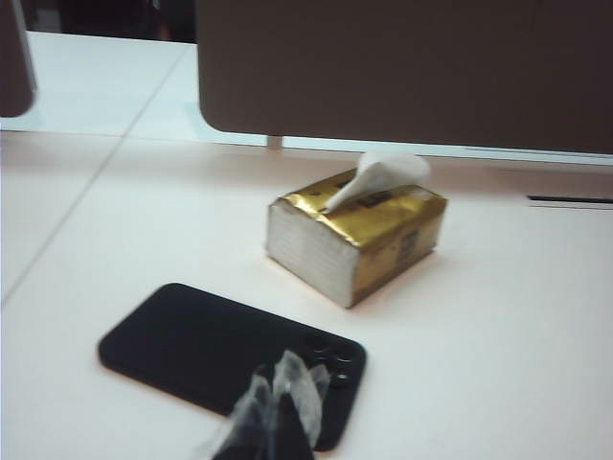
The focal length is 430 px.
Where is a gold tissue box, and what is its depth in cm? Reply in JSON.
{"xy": [350, 249], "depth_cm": 31.4}
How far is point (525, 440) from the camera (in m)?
0.258
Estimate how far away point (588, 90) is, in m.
0.610
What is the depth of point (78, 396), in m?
0.251
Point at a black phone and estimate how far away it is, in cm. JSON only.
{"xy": [194, 344], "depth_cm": 27.9}
